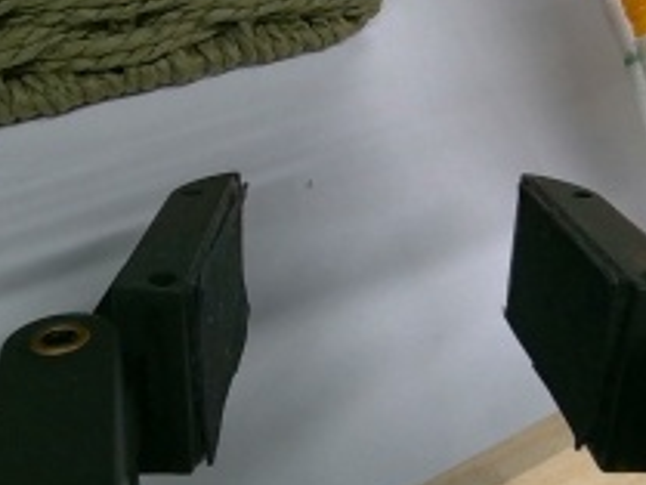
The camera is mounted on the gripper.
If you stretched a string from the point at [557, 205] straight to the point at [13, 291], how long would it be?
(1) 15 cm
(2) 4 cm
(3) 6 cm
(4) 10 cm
(4) 10 cm
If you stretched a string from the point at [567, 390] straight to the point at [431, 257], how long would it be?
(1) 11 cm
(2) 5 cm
(2) 5 cm
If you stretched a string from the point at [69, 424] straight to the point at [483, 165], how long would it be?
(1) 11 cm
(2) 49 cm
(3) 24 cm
(1) 11 cm
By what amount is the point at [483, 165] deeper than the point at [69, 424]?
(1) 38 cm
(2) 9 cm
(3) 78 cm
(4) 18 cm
(2) 9 cm
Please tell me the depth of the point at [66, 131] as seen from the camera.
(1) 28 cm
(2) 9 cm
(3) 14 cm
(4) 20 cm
(3) 14 cm
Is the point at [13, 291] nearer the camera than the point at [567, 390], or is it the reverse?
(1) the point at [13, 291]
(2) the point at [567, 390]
(2) the point at [567, 390]
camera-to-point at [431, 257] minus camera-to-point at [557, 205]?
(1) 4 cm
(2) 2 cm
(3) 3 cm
(1) 4 cm
